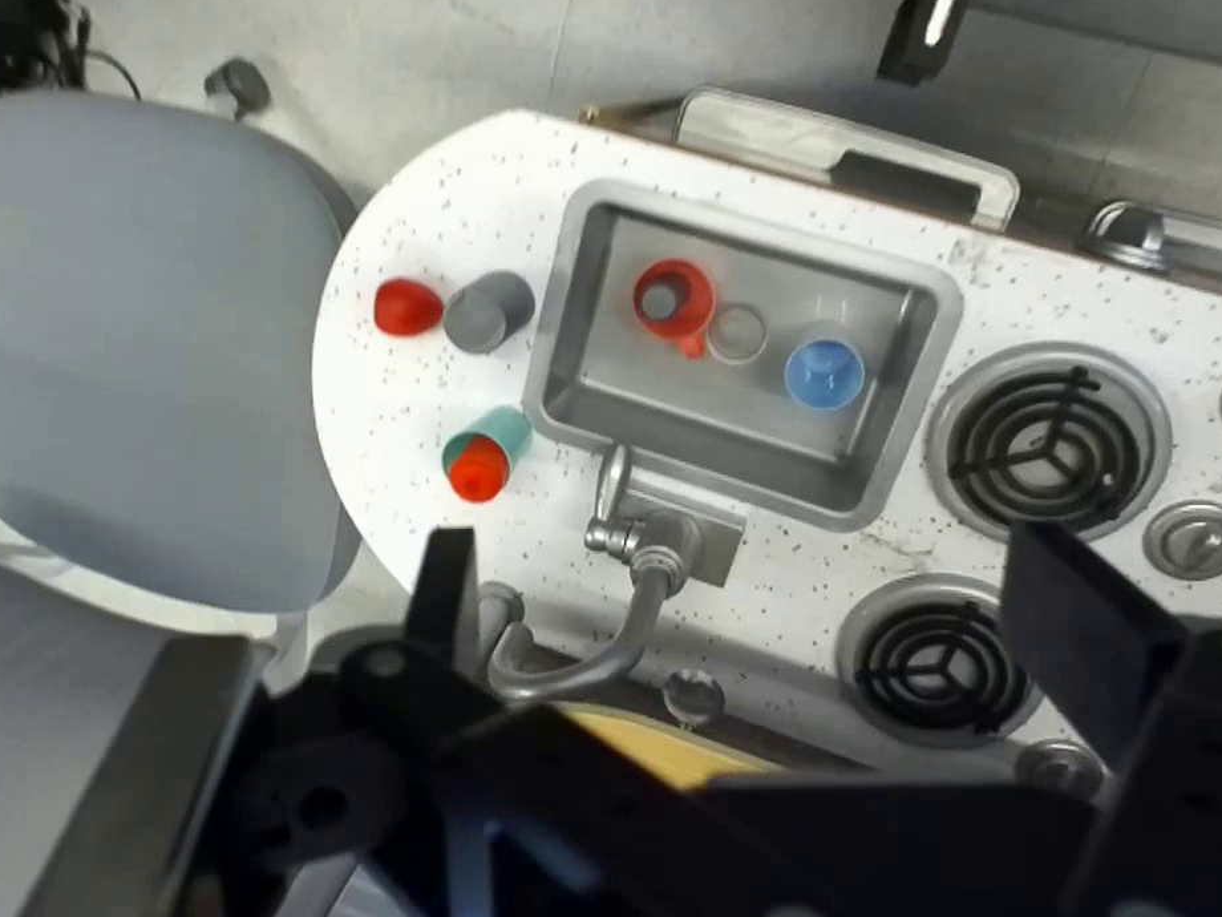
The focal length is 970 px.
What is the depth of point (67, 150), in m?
0.864
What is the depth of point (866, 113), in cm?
108.4
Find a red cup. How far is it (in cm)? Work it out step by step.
Position in the image: (696, 290)
Edge pixels: (633, 295), (713, 315)
Apparent size = √((713 − 633)² + (315 − 295)²) = 82 px
Real size ≈ 5.4 cm
Distance = focal length × real size ÷ apparent size = 970 × 5.4 ÷ 82 = 63.9 cm
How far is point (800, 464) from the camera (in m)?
0.682
